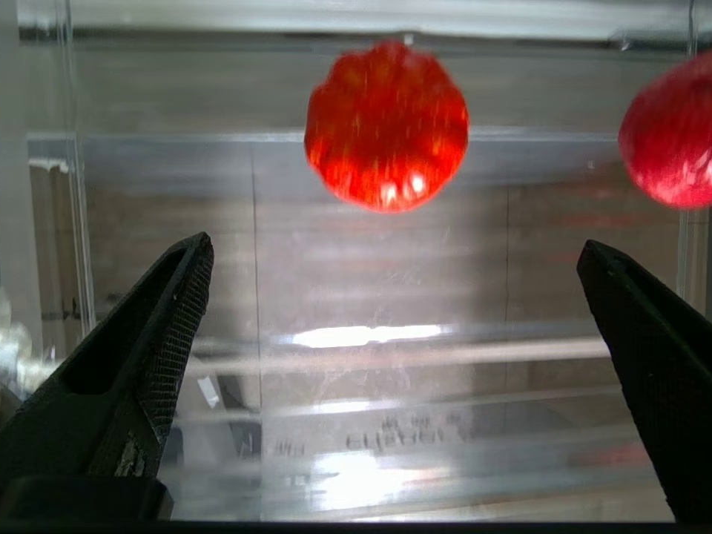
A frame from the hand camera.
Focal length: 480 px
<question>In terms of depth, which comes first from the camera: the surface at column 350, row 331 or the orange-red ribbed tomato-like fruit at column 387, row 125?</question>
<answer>the orange-red ribbed tomato-like fruit at column 387, row 125</answer>
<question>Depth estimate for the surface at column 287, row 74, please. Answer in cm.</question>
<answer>33.7 cm</answer>
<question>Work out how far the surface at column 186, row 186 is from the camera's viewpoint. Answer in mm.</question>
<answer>338 mm</answer>
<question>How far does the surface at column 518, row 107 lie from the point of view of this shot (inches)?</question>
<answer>14.1 in</answer>
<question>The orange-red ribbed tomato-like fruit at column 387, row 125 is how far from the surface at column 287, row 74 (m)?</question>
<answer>0.158 m</answer>
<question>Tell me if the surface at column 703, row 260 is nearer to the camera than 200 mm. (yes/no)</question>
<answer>no</answer>
